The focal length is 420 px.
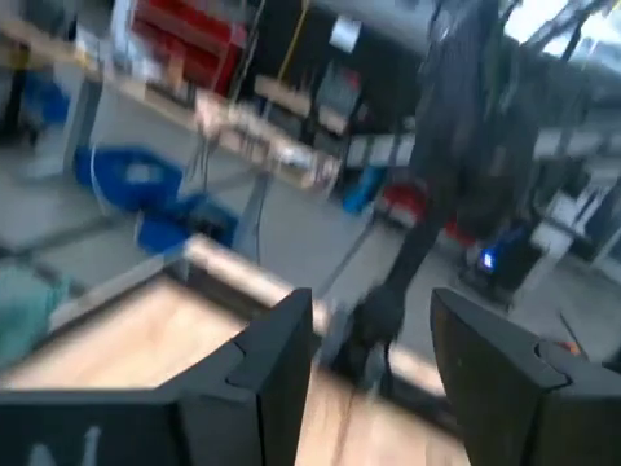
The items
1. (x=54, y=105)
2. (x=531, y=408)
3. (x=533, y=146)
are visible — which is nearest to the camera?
(x=531, y=408)

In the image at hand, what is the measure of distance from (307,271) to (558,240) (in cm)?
238.1

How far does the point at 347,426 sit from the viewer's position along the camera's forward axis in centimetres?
62.5

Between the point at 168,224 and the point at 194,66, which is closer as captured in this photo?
the point at 168,224

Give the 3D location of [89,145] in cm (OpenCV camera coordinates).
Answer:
(-137.9, -54.7, 270.3)

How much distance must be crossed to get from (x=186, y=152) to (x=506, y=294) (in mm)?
3222

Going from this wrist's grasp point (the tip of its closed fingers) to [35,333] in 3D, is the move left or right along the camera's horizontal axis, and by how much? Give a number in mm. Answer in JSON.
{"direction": "left", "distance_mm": 236}

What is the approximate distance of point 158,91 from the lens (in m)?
2.088

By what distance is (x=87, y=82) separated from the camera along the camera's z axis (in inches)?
98.82

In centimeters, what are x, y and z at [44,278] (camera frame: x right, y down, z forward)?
(-114.5, 19.9, 186.5)

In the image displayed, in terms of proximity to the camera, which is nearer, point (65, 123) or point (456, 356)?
point (456, 356)

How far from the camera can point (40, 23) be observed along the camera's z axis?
7.250 feet

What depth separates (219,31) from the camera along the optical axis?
14.855 ft

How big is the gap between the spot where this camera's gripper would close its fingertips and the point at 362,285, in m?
3.084

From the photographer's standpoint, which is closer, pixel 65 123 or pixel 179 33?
pixel 65 123

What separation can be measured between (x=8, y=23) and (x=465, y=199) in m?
2.734

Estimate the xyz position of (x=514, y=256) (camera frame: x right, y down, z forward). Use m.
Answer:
(1.908, 0.225, 3.795)

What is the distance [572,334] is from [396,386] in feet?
13.279

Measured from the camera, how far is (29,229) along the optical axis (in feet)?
6.916

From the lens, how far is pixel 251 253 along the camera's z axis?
8.292 ft

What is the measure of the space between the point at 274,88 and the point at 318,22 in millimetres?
853

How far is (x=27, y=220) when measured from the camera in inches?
85.20

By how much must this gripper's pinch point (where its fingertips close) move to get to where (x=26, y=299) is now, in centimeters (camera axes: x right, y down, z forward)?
(-25.0, 3.5, 24.8)

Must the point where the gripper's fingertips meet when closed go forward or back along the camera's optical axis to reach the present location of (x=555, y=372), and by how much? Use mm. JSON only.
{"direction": "back", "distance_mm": 48}

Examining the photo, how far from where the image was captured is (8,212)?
216.5cm

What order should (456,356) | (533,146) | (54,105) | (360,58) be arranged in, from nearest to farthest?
(456,356), (533,146), (54,105), (360,58)

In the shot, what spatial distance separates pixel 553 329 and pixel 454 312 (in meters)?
4.548
